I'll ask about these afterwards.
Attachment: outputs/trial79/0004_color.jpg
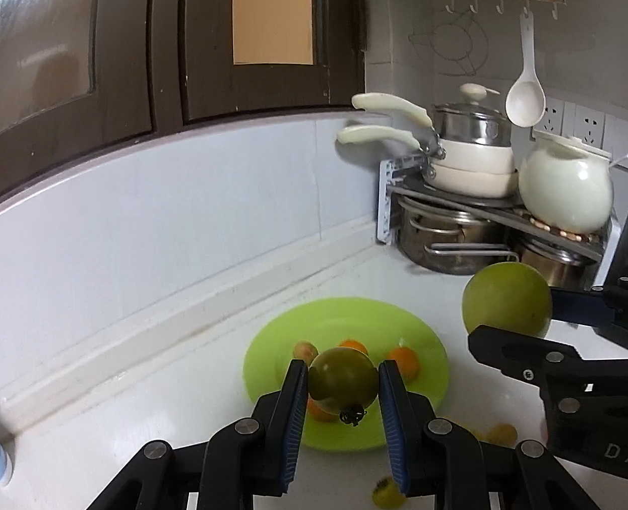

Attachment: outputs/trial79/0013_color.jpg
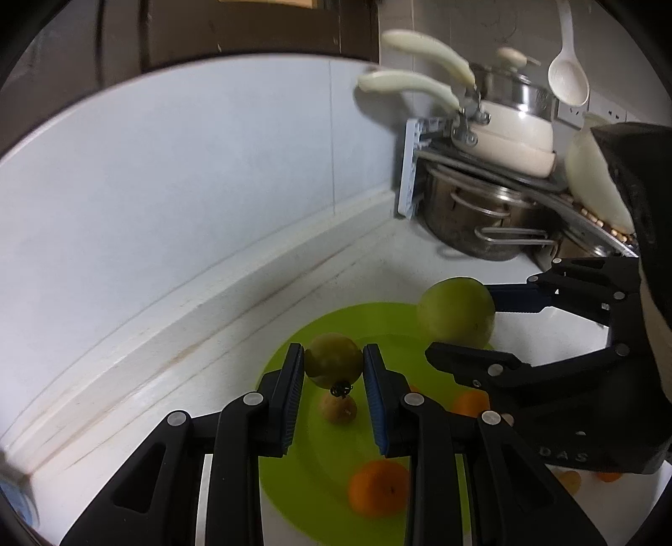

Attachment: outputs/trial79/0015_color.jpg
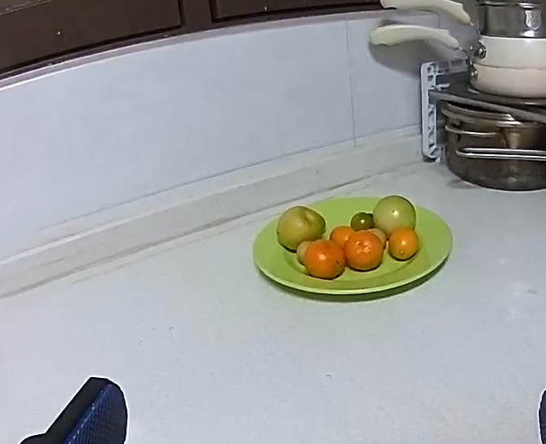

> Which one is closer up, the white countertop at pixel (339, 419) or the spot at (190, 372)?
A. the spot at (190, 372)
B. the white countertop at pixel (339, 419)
B
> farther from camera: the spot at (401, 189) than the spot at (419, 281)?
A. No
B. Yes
B
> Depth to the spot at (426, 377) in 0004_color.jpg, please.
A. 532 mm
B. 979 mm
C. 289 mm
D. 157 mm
C
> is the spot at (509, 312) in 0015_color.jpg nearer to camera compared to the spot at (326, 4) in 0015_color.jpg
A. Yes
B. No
A
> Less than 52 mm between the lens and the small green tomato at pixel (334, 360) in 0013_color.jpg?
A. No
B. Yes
A
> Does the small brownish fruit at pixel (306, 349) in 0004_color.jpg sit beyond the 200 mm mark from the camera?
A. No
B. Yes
B
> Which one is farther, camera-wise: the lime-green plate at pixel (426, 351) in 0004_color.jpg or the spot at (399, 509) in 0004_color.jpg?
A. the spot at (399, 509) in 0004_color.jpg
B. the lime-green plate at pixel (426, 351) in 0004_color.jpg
B
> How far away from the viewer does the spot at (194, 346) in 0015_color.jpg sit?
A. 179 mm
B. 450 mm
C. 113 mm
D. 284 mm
B
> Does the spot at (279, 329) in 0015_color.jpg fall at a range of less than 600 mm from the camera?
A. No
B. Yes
B
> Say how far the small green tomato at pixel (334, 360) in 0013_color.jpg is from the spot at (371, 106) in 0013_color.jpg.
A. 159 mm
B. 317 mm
B
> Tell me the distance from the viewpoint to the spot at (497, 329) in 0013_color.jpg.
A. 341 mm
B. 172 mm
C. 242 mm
C
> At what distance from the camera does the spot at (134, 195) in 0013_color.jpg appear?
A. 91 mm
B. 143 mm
B
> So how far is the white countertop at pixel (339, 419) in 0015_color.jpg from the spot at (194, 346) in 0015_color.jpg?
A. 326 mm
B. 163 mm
B
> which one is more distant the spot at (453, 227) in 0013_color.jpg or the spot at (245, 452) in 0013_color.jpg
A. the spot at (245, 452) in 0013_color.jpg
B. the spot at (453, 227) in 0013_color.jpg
B
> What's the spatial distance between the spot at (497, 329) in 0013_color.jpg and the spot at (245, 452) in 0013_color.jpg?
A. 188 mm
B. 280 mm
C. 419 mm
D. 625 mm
B
